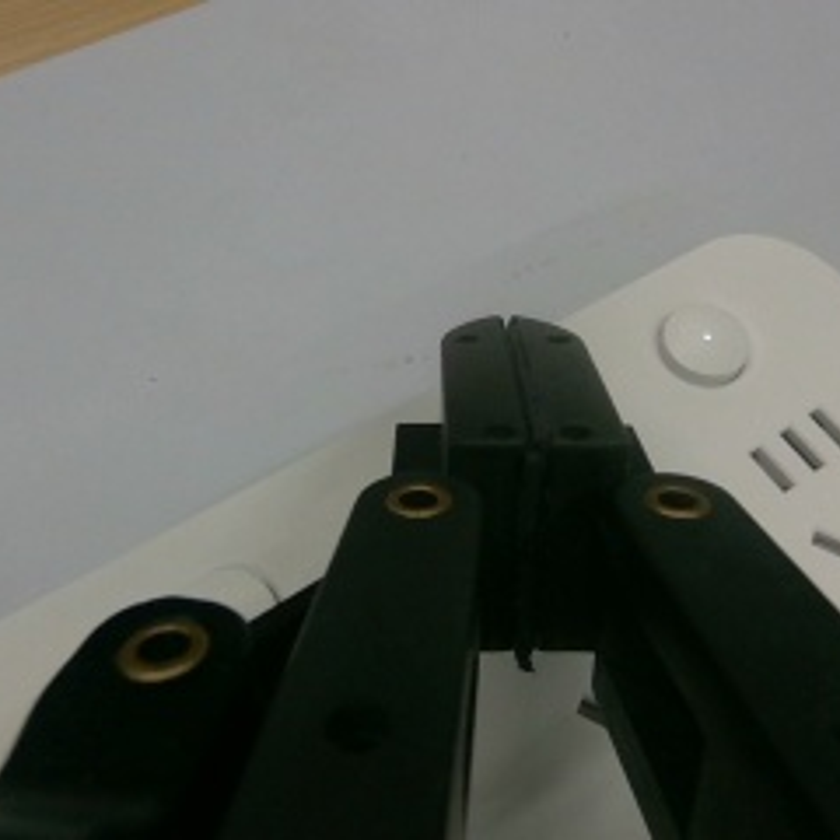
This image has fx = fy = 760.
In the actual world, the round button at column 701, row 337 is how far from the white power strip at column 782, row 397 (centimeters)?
1.6 cm.
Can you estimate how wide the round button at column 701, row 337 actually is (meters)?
0.015 m.
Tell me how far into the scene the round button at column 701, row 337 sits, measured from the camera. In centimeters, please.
12.5 cm.
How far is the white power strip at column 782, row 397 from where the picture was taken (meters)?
0.122 m.
